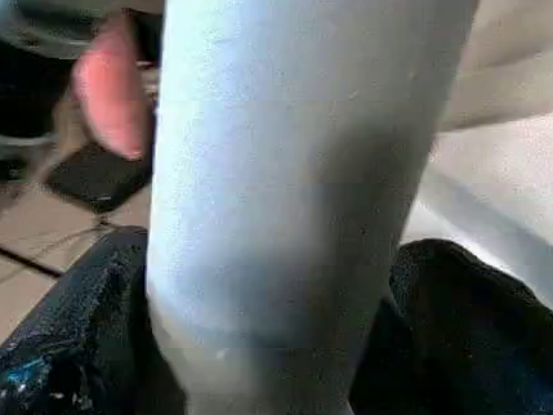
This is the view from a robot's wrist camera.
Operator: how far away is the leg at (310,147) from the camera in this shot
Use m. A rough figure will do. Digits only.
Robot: 0.07
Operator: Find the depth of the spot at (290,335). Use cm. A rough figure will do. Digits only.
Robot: 8
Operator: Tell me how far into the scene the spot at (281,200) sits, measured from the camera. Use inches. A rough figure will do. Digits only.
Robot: 3
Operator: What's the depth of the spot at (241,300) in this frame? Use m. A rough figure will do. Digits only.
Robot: 0.07
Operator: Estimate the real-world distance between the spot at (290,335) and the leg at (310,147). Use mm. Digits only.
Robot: 30
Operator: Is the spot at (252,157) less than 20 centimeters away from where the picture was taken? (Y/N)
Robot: Y
